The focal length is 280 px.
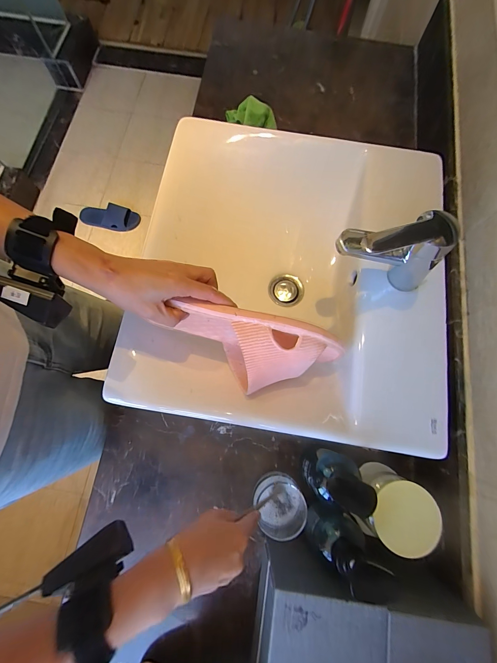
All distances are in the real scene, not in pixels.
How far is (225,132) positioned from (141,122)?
132.8 cm

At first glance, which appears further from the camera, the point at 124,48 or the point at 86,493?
the point at 124,48

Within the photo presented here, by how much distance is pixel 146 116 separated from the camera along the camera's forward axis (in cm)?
144.8

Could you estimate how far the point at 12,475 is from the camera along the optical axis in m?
0.31

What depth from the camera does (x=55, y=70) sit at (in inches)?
54.53

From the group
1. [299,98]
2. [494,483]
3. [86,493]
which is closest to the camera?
[494,483]

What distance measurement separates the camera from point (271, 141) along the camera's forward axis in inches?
18.71

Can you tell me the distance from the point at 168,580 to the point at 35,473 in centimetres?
22.8

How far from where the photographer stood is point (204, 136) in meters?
0.47

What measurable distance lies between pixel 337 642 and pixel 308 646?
0.03m

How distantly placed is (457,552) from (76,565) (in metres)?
0.44

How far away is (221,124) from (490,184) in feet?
1.38

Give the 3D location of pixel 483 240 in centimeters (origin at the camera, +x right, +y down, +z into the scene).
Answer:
(34.6, -13.4, 41.7)

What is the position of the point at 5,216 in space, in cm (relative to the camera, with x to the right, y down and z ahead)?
(-20.9, -9.8, 24.3)

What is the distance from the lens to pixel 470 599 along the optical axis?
1.069 feet

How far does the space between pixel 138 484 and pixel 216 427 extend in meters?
0.15

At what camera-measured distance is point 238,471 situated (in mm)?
455

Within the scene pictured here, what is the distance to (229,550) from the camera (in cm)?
27.6

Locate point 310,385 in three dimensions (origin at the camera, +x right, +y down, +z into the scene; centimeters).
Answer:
(8.7, 7.6, 39.8)

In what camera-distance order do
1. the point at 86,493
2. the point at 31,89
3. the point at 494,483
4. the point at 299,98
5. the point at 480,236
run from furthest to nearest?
the point at 31,89
the point at 86,493
the point at 299,98
the point at 480,236
the point at 494,483

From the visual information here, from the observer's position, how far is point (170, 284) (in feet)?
0.92

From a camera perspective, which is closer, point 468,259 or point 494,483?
point 494,483

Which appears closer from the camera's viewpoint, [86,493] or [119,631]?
[119,631]
